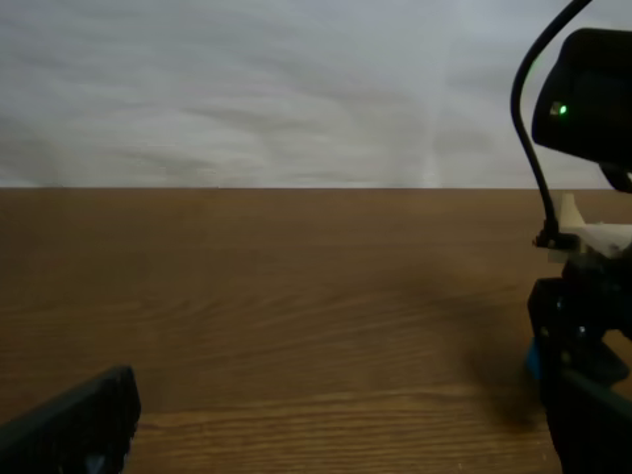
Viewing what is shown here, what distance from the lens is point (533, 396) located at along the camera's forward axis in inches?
12.39

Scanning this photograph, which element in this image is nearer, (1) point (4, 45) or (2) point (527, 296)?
(2) point (527, 296)

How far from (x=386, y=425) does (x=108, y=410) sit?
24.0cm

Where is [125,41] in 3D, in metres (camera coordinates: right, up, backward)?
(-0.231, 0.238, -0.530)

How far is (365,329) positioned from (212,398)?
14.0 centimetres

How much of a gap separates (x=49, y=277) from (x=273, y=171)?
317 millimetres

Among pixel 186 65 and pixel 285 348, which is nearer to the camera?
pixel 285 348

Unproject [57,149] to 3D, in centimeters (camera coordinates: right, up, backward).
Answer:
(-34.4, 11.7, -58.4)

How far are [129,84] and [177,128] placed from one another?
76mm

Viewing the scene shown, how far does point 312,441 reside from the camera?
279 millimetres

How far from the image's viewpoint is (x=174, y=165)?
2.011ft

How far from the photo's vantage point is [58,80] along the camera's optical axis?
54.3 cm

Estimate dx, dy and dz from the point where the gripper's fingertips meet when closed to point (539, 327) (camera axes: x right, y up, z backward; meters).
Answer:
(0.140, -0.023, -0.173)

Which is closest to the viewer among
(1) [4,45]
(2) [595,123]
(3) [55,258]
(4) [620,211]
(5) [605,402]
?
(5) [605,402]

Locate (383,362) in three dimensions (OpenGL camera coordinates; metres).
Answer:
(0.055, -0.102, -0.342)

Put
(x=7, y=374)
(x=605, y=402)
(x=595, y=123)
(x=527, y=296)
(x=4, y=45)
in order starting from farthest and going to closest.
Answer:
(x=4, y=45) > (x=527, y=296) > (x=7, y=374) > (x=595, y=123) > (x=605, y=402)

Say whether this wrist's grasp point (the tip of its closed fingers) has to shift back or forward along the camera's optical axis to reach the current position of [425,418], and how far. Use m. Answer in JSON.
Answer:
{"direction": "forward", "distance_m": 0.201}

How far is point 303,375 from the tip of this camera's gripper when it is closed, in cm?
24.2

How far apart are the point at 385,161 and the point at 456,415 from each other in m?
0.423

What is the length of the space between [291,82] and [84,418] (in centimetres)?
54.9

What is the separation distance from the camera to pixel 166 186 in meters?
0.627

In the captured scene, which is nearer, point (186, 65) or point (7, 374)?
point (7, 374)

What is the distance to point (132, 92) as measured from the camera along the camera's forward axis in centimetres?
56.0

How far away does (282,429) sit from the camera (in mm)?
286

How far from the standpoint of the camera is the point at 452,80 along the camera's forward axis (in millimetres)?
595

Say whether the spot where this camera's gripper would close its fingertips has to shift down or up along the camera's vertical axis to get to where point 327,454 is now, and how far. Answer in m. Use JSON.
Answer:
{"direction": "down", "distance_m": 0.103}

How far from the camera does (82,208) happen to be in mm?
559
